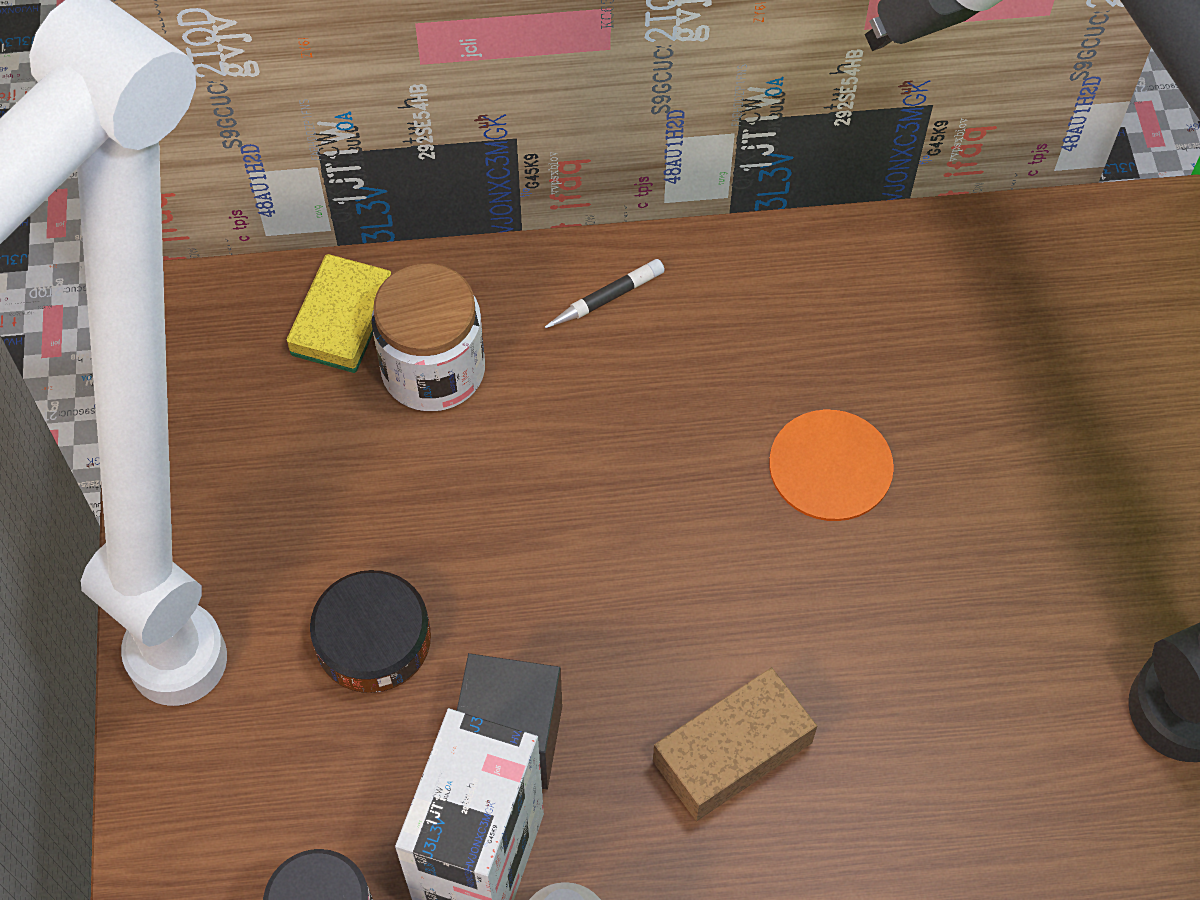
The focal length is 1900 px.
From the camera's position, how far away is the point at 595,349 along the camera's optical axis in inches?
59.50

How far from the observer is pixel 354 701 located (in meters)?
1.37

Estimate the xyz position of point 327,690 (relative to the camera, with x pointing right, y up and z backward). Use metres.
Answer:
(-0.197, -0.174, -1.373)

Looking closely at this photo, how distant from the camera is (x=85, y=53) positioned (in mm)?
901

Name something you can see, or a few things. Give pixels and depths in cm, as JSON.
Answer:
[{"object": "box", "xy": [734, 743], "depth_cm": 131.6}, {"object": "sponge", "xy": [337, 314], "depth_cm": 149.8}]

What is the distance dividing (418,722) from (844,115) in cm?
75.0

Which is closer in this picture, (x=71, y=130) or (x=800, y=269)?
(x=71, y=130)

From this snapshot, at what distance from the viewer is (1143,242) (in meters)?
1.56

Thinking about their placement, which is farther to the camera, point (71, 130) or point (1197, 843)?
point (1197, 843)

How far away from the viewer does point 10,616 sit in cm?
159.4

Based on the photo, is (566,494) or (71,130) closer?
(71,130)

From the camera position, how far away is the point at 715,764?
1.31 m

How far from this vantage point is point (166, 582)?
1.24m

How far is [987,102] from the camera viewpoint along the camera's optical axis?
178.3 cm

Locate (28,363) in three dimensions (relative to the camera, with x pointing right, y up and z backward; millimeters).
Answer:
(-703, 106, -2332)

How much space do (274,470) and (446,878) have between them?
404 millimetres

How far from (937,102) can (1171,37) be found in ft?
2.21

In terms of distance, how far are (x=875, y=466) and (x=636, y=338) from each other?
0.713ft
